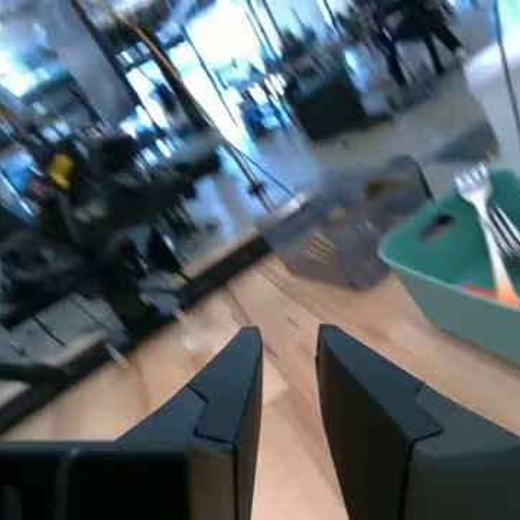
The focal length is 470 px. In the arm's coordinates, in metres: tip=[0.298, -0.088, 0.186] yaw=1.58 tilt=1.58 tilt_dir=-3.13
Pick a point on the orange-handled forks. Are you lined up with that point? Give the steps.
Orange-handled forks: pixel (500, 239)
Going straight down, the gripper lands: below the image
Gap right in the image ≈ 0.150 m
Gap up in the image ≈ 0.290 m
Image right, in the arm's axes = (cos(yaw), sin(yaw)) = (cos(1.58), sin(1.58)) = (-0.009, 1.000)
Image up, in the arm's axes = (-sin(yaw), cos(yaw)) = (-1.000, -0.009)
Move = gap right · image right + gap up · image up = 0.150 · (-0.009, 1.000) + 0.290 · (-1.000, -0.009) = (-0.291, 0.147) m
New position = tip + move = (0.298, -0.088) + (-0.291, 0.147) = (0.007, 0.059) m
Distance to move = √((-0.291)² + 0.147²) = 0.326 m
Lined up (within 0.02 m)? 0.326 ≥ 0.02, so no
